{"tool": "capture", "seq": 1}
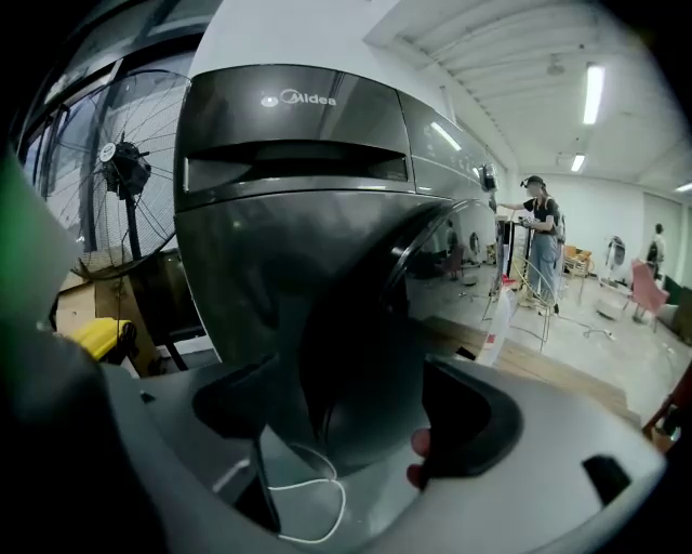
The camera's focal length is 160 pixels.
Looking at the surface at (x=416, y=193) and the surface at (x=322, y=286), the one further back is the surface at (x=416, y=193).
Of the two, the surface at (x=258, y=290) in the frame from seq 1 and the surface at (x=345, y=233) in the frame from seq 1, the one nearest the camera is the surface at (x=258, y=290) in the frame from seq 1.
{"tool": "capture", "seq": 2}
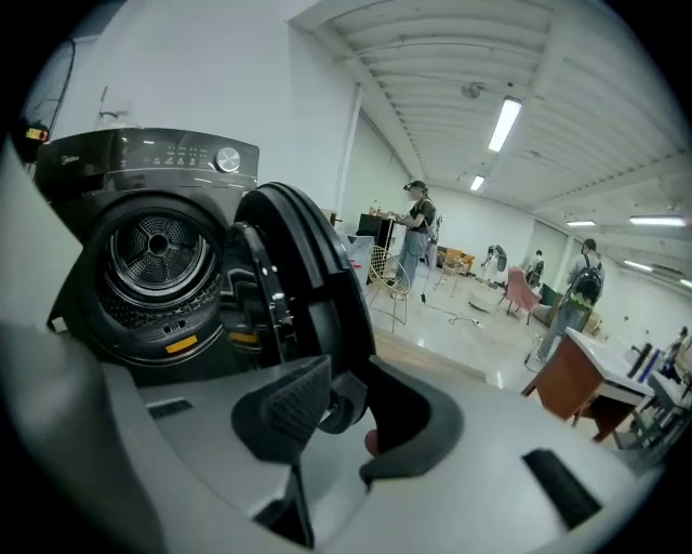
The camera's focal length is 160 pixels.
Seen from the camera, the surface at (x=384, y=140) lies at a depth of 259 cm.
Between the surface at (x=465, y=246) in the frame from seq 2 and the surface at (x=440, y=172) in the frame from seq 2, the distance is 239 cm.
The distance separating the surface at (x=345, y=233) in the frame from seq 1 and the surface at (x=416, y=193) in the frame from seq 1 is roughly 9 cm.
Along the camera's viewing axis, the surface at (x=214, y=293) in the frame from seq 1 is 10 cm out.
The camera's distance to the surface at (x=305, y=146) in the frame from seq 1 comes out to 10 cm.
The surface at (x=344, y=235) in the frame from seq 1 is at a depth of 13 cm.
